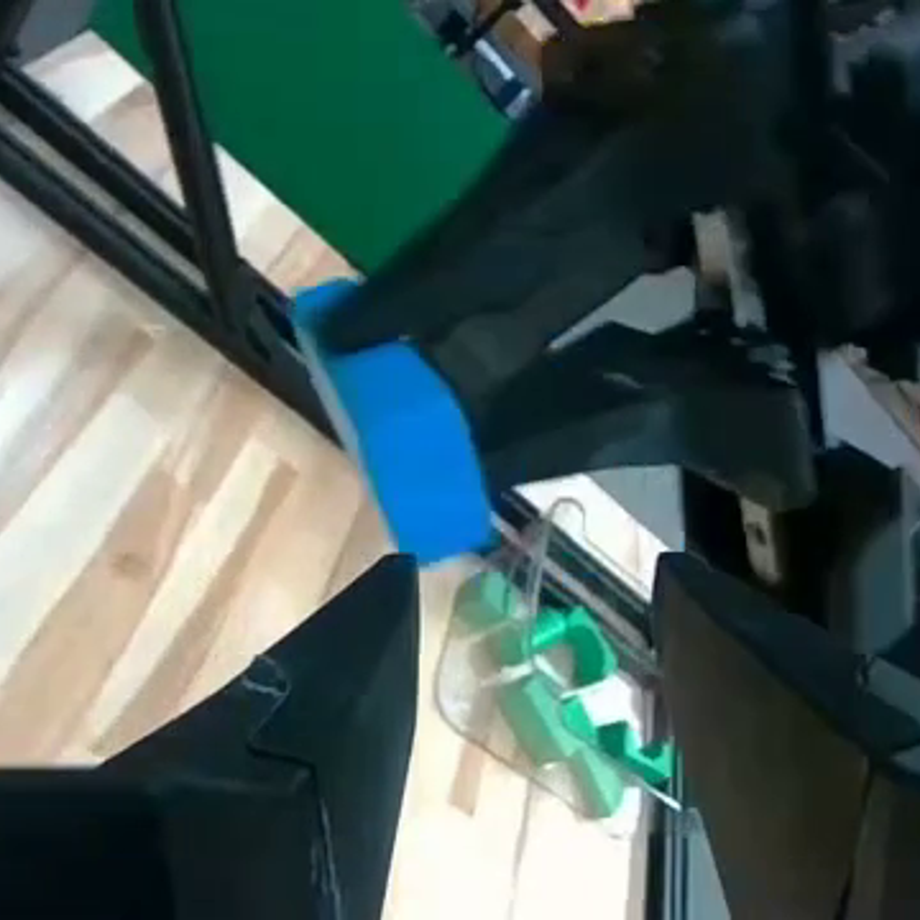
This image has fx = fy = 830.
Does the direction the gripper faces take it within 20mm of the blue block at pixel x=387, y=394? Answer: no
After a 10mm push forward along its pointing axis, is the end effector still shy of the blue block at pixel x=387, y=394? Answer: yes
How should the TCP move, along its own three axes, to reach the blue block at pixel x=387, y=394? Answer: 24mm to the left, 21mm up, 22mm forward
